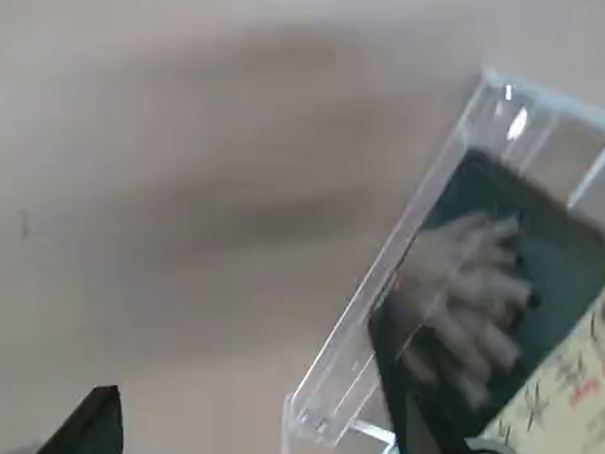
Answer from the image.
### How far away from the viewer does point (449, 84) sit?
About 0.324 meters

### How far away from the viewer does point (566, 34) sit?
About 0.308 meters

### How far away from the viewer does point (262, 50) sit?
About 0.321 meters

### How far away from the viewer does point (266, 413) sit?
About 0.440 meters

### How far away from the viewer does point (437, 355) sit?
About 0.287 meters

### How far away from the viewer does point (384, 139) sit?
About 0.341 meters

